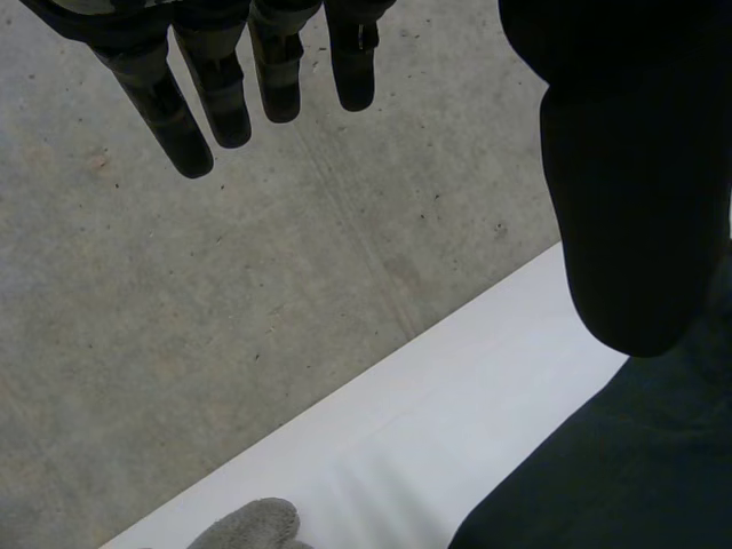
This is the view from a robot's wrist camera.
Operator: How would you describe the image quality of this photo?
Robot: Slightly soft and grainy
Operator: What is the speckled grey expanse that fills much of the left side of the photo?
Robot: It looks like a bare concrete surface, probably a floor.
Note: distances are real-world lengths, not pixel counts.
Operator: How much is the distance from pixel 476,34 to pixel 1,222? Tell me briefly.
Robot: ~686 mm
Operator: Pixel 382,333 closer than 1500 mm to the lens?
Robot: yes
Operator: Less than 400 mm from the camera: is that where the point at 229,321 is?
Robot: no
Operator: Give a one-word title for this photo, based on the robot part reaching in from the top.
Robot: Hand
